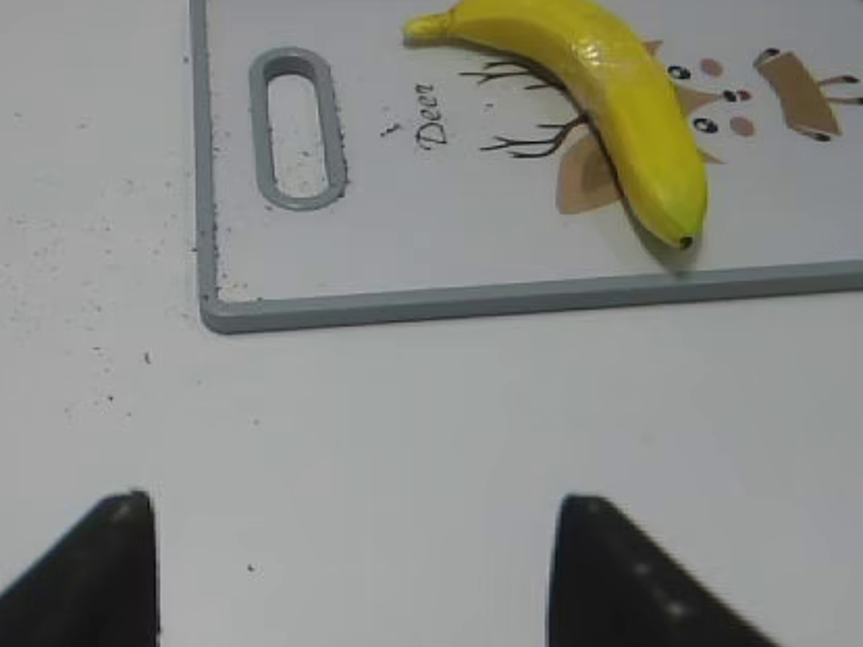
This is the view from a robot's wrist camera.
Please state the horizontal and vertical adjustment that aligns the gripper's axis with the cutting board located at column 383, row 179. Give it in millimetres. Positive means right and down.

17, 38

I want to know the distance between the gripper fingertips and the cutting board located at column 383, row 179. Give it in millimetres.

353

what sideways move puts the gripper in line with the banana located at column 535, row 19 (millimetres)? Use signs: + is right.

91

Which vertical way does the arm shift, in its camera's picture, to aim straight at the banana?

up

